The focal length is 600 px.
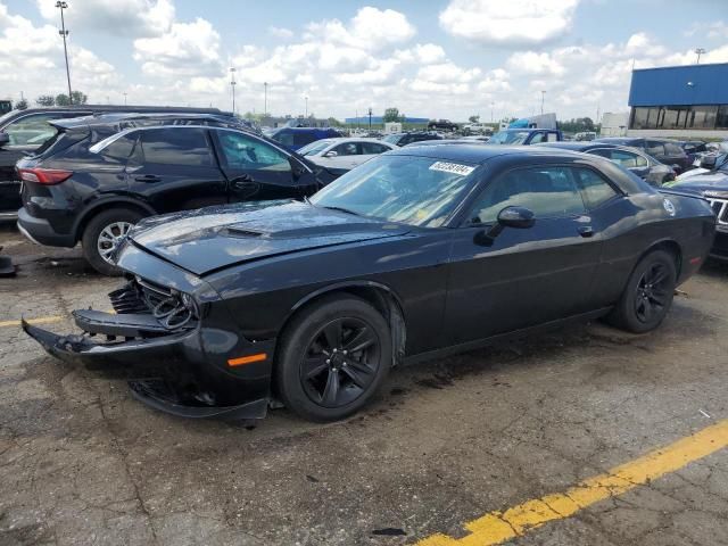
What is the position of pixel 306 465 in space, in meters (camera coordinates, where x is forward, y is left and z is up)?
(3.07, 0.29, -0.98)

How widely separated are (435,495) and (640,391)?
2.01 metres

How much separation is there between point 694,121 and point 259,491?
61784 mm

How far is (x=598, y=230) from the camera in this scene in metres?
4.53

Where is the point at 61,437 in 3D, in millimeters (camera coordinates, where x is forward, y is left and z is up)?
(3256, 1628, -886)

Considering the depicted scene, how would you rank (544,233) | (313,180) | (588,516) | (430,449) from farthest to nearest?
(313,180), (544,233), (430,449), (588,516)

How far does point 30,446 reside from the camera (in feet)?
10.4

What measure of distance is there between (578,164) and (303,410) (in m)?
2.83

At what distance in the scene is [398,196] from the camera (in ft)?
13.7

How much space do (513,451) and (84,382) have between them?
2.71 meters

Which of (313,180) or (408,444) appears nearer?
(408,444)

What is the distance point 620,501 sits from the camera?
2.87 meters

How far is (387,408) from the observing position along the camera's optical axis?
373 cm

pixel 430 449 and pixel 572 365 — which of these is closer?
pixel 430 449

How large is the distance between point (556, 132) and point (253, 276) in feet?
54.6

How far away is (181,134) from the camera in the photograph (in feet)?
22.6

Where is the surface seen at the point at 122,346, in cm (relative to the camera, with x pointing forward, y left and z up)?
(305, 122, -37)

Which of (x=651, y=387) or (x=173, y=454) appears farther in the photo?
(x=651, y=387)

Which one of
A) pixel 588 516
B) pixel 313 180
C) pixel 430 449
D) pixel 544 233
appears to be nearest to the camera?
pixel 588 516

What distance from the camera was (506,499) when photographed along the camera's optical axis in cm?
285

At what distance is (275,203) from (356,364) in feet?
5.38

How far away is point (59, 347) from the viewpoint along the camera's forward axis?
3.21 metres

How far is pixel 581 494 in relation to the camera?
291 cm
